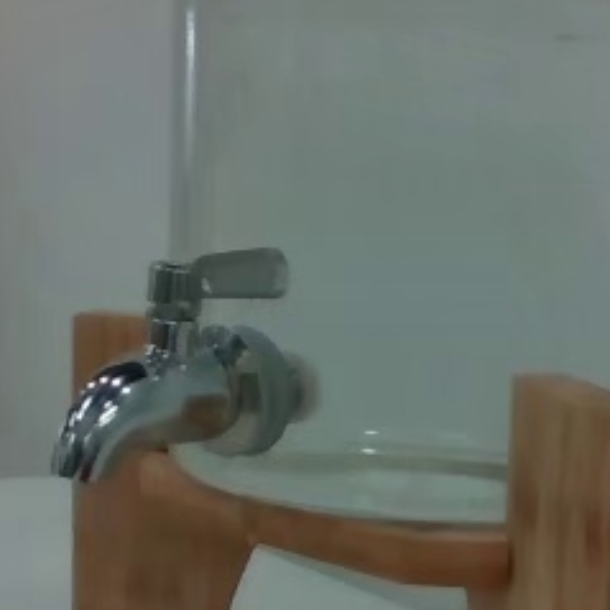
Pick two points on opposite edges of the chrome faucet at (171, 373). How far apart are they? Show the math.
Real size ≈ 4.3 cm
Edges: (154, 267), (182, 441)
Size in the image = √((182 − 154)² + (441 − 267)²) = 176 px
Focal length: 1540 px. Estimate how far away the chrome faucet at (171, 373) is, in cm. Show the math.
Depth = focal length × real size / size in the image = 1540 × 4.3 / 176 = 37.6 cm
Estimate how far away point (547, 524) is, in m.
0.361
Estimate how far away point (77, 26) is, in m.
0.874
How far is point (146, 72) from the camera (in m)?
0.828
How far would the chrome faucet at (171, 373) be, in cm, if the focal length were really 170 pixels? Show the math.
Depth = focal length × real size / size in the image = 170 × 4.3 / 176 = 4.2 cm
